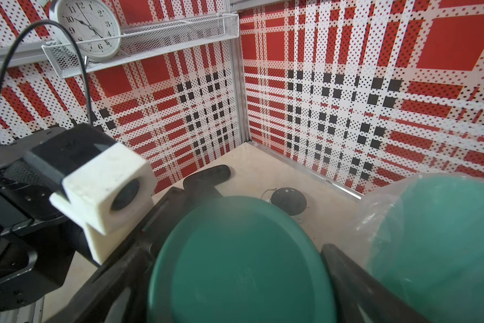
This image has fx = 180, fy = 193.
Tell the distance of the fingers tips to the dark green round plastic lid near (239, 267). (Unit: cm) About 2.0 centimeters.
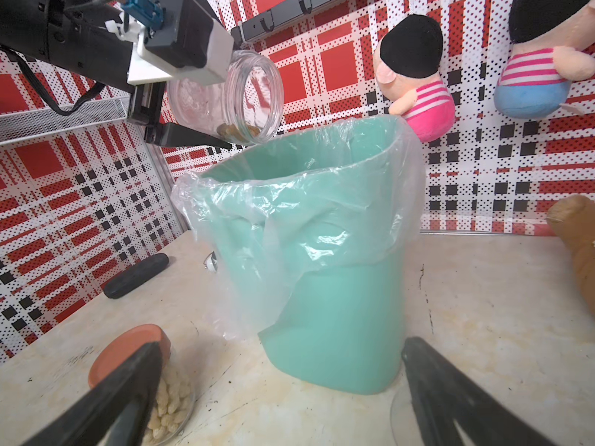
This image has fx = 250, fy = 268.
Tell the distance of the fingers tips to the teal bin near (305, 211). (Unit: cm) About 10.4 centimeters.
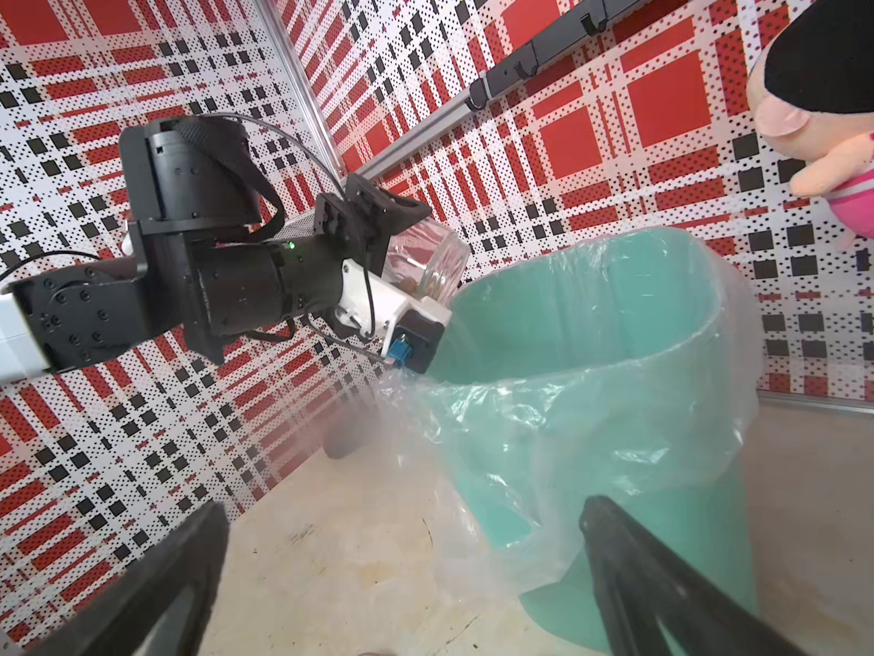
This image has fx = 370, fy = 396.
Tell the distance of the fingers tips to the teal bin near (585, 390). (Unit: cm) About 12.2 centimeters.
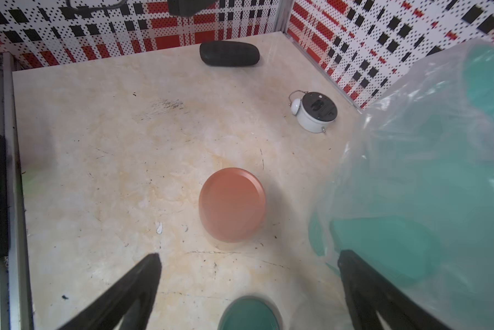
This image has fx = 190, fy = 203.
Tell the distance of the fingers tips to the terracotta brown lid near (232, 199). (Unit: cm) About 12.5 centimeters.
